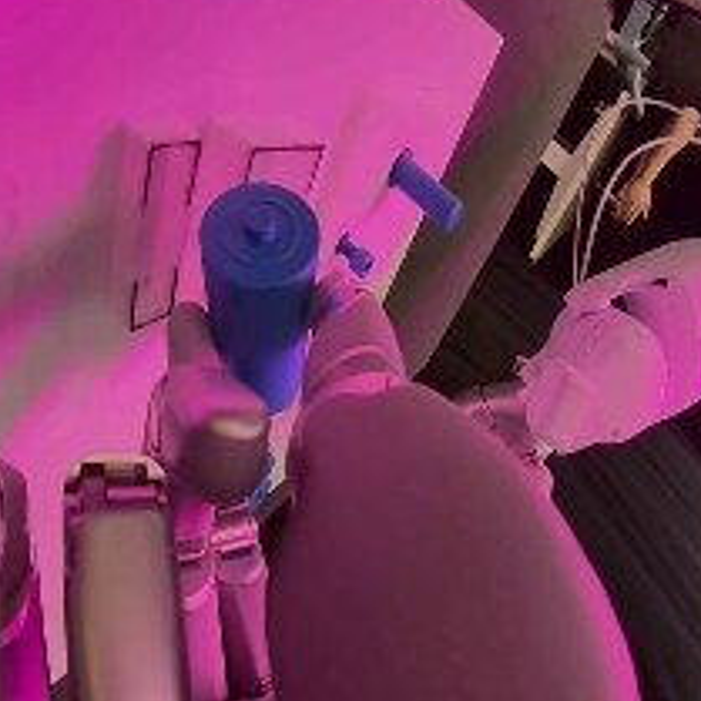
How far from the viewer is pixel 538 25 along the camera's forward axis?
34.0 cm

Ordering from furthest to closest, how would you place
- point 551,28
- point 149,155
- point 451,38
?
point 551,28, point 451,38, point 149,155

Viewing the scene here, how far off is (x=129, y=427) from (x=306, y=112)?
0.134 metres

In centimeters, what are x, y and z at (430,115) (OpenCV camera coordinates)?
(5.1, -11.6, 26.8)

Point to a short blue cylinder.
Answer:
[259,283]

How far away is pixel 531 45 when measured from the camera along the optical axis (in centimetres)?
35.4

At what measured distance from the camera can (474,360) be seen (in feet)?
5.266

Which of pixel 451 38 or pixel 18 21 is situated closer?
pixel 18 21

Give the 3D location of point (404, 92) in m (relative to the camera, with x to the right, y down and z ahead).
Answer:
(0.030, -0.109, 0.229)

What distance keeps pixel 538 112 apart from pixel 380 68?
1.228 ft

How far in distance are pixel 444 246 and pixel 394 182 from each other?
23.1 cm

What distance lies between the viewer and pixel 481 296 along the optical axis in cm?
193.9

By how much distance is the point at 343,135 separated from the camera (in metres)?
0.203

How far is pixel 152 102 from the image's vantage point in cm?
11.5

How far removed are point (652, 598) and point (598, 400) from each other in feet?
4.782

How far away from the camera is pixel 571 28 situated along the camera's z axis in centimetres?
42.3

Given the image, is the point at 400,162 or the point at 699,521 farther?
the point at 699,521

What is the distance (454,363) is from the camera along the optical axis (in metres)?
1.533
